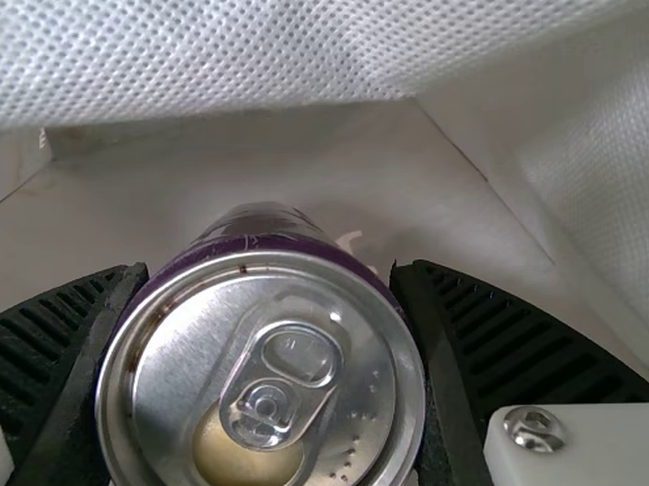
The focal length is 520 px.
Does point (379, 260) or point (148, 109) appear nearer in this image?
point (148, 109)

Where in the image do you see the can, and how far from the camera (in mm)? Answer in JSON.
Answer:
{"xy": [258, 391], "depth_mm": 84}

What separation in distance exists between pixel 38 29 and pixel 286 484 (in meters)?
0.08

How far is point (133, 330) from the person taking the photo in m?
0.08

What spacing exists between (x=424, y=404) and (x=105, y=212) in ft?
0.97

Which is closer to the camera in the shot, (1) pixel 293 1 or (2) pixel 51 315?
(1) pixel 293 1

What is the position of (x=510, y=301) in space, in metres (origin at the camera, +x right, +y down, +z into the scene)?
(0.035, 0.011, 0.098)

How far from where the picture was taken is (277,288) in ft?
0.28

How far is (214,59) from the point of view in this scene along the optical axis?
0.07 m

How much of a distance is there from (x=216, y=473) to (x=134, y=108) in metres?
0.06

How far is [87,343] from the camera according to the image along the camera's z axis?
8.8cm

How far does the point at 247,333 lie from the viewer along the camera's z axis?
0.09m

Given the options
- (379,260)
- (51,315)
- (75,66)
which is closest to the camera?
(75,66)

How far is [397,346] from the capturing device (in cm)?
8.8

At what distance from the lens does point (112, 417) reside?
0.08 metres

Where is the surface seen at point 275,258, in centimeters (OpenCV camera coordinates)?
(-0.8, 0.3, 8.4)

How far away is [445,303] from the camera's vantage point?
0.10m

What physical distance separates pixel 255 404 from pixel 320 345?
0.01m
